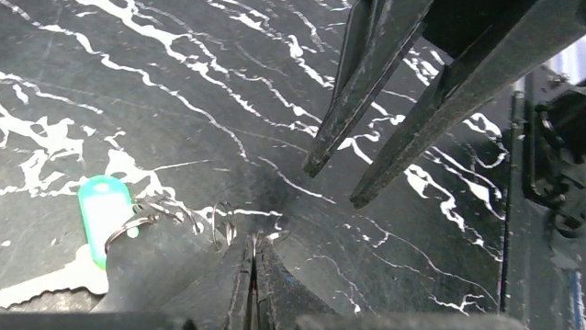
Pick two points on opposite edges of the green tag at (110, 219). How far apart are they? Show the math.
Actual size: about 2.1 cm
Edges: (85, 225), (131, 215)
Size in the image = sqrt((131 - 85)^2 + (225 - 215)^2) = 47 px
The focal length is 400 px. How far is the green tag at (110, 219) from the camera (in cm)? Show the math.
Depth = focal length * actual size / size in the image = 400 * 2.1 / 47 = 17.9 cm
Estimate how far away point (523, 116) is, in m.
0.379
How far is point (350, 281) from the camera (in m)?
0.220
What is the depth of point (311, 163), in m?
0.134
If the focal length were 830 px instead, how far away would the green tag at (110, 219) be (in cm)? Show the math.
Depth = focal length * actual size / size in the image = 830 * 2.1 / 47 = 37.1 cm
